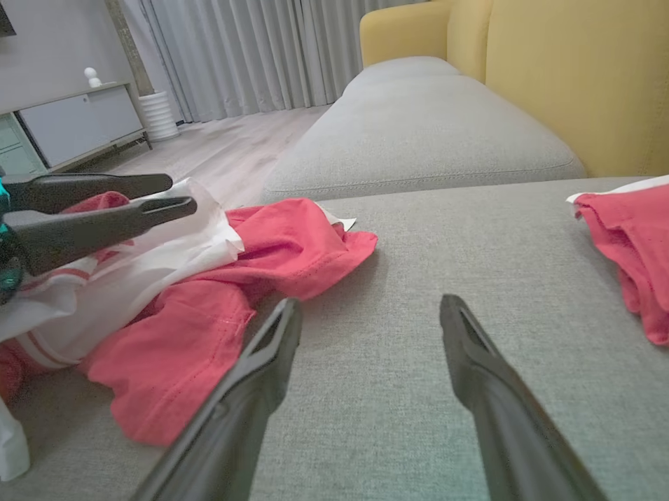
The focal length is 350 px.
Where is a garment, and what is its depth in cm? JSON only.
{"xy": [282, 244], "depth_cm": 23.5}
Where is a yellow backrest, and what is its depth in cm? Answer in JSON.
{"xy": [653, 84], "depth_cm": 43.1}
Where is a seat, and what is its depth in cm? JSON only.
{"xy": [515, 257], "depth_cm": 24.8}
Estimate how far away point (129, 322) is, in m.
0.19
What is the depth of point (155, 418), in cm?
15.6
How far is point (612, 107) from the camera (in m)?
0.50
